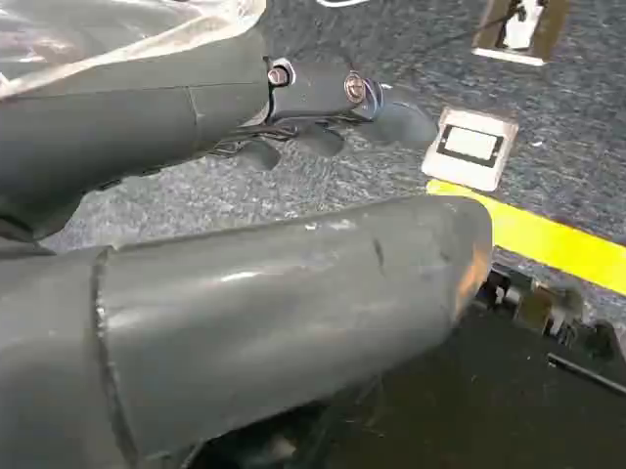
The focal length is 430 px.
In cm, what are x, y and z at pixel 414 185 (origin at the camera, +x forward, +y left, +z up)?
(52.6, -12.6, 6.1)

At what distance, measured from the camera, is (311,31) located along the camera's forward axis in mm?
672

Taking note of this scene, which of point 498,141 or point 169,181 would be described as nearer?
point 498,141

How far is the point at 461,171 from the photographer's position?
0.510 m

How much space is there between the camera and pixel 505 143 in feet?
1.652

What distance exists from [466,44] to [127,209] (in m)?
0.585

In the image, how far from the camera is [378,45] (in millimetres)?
613

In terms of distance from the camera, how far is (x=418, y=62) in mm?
580

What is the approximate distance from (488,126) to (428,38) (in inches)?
6.44

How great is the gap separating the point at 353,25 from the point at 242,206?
0.321m

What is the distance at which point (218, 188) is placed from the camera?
65.7 cm

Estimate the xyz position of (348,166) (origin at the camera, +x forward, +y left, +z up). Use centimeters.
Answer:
(56.7, -4.8, 9.1)

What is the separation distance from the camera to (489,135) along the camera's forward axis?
511 millimetres

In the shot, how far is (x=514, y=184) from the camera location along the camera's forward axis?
0.490 meters

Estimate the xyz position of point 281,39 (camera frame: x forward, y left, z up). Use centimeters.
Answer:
(69.5, 5.1, 31.9)

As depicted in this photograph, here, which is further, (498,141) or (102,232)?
(102,232)

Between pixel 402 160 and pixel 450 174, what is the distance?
0.207ft

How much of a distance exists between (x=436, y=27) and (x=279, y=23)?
0.873ft

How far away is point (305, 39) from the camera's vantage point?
0.672 metres

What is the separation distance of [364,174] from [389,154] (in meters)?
0.041
